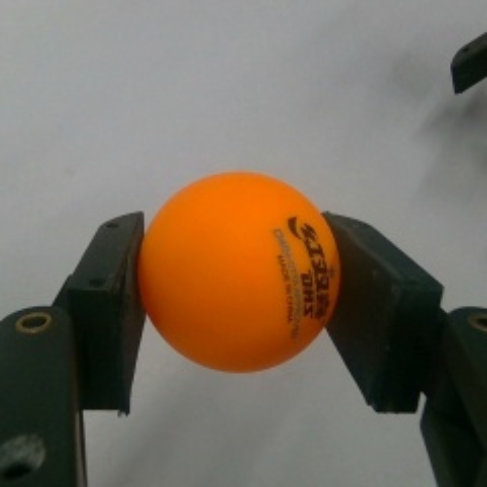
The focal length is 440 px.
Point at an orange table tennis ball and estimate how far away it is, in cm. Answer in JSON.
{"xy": [238, 254], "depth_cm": 8.2}
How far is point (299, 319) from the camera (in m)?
0.084
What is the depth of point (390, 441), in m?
0.164
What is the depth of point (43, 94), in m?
0.217
